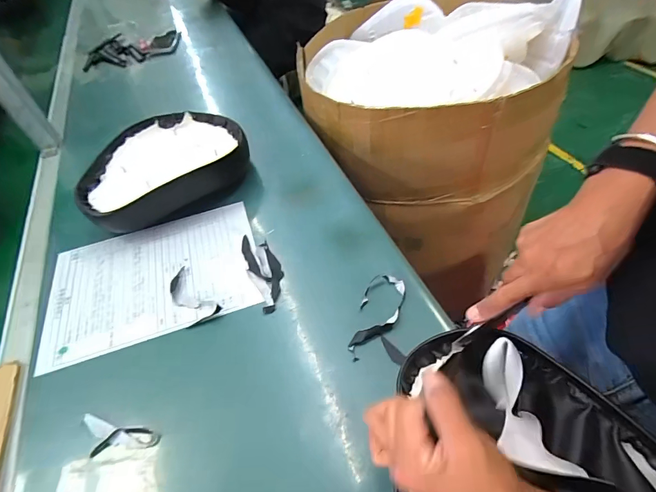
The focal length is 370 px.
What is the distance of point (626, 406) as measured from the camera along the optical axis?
339mm

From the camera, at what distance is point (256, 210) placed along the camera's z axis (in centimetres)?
60.6

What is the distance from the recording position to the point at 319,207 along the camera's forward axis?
61.2 centimetres

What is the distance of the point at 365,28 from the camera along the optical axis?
102.3 cm

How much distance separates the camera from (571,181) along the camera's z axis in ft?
5.552

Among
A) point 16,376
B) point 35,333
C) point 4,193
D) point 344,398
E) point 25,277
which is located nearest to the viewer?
point 344,398

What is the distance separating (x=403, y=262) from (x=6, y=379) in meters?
0.508

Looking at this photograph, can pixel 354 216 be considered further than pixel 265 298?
Yes

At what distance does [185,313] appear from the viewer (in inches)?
19.13

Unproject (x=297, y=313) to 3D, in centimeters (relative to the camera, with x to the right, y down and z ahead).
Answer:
(-3.9, 8.5, 46.8)

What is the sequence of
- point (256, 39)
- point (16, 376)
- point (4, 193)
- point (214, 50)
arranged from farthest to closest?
point (256, 39) → point (214, 50) → point (4, 193) → point (16, 376)

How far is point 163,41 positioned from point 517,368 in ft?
4.151

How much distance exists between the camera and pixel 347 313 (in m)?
0.464

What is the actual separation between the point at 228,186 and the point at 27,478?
44.2cm

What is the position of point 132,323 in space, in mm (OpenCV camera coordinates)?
(-256, 102, 483)

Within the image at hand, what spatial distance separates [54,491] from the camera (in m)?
0.363

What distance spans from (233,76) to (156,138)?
325mm

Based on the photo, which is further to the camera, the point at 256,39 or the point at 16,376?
the point at 256,39

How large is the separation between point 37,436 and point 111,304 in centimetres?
16.6

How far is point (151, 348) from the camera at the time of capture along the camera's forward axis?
45.8 cm

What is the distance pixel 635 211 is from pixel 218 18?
4.528ft

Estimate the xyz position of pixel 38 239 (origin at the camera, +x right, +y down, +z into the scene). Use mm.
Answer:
(-483, -10, 617)

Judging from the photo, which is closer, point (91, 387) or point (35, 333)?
point (91, 387)
